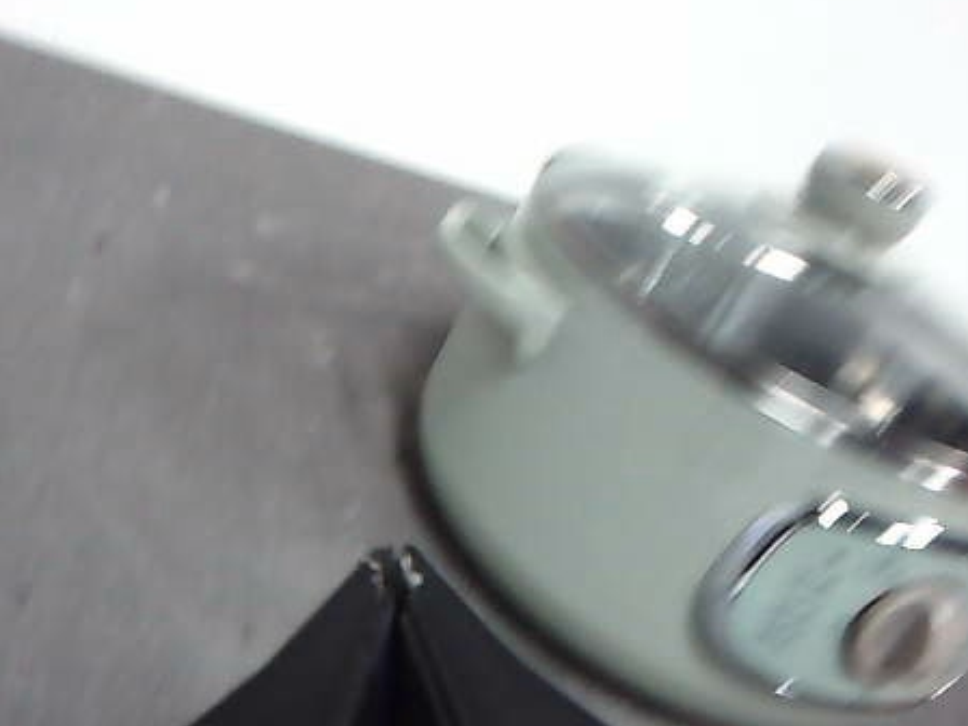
Operator: sideways offset the pot located at [705, 491] vs gripper
Give it in cm. Digits only. Positive means left.
Robot: -10.4
Operator: Is the pot located at [705, 491] still farther away than 10 cm along the line the tool tip is pointing?
Robot: Yes
